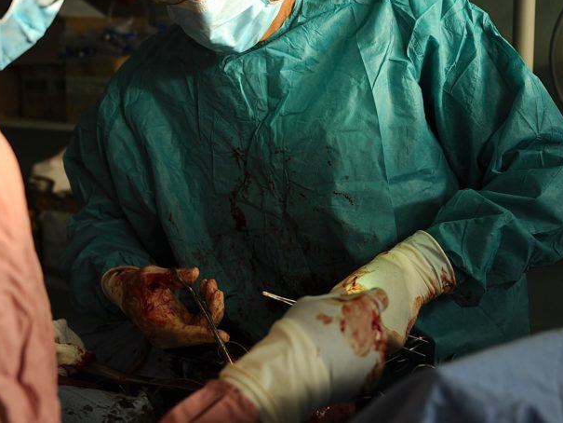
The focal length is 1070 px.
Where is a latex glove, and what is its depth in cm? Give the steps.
Position in the image: (164, 304)
Edges: (101, 278), (229, 335)
Apparent size = √((229 - 101)² + (335 - 278)²) = 140 px
Physical size ≈ 15.5 cm
Distance = focal length × physical size / apparent size = 1070 × 15.5 / 140 = 118.5 cm
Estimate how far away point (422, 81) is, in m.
1.24
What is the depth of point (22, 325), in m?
0.82
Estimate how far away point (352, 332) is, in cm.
93.7
